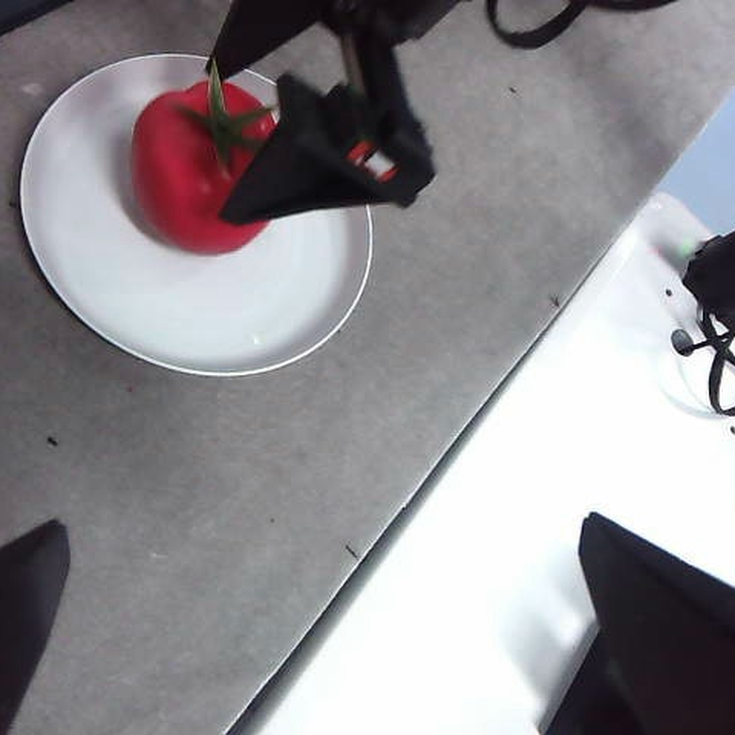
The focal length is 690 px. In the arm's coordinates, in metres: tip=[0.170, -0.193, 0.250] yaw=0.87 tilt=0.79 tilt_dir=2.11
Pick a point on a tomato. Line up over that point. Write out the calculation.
Tomato: at (179, 172)
Where the gripper would land: (180, 606)
Error right in the image: about -0.022 m
Error up in the image: about 0.186 m
Image right, in the arm's axes = (cos(yaw), sin(yaw)) = (cos(0.87), sin(0.87)) = (0.645, 0.764)
Image up, in the arm's axes = (-sin(yaw), cos(yaw)) = (-0.764, 0.645)
Move = error right * image right + error up * image up = -0.022 * (0.645, 0.764) + 0.186 * (-0.764, 0.645) = (-0.156, 0.103) m
Target = tip + move = (0.170, -0.193) + (-0.156, 0.103) = (0.014, -0.090) m
Length of the move = sqrt((-0.156)^2 + 0.103^2) = 0.187 m
Lined up to begin with (within 0.02 m)? 0.187 >= 0.02, so no
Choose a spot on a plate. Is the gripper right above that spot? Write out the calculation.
Plate: at (179, 305)
Where the gripper would land: (180, 606)
Error right in the image: about -0.013 m
Error up in the image: about 0.149 m
Image right, in the arm's axes = (cos(yaw), sin(yaw)) = (cos(0.87), sin(0.87)) = (0.645, 0.764)
Image up, in the arm's axes = (-sin(yaw), cos(yaw)) = (-0.764, 0.645)
Move = error right * image right + error up * image up = -0.013 * (0.645, 0.764) + 0.149 * (-0.764, 0.645) = (-0.122, 0.086) m
Target = tip + move = (0.170, -0.193) + (-0.122, 0.086) = (0.048, -0.107) m
Length of the move = sqrt((-0.122)^2 + 0.086^2) = 0.149 m
Lined up (within 0.02 m)? 0.149 >= 0.02, so no
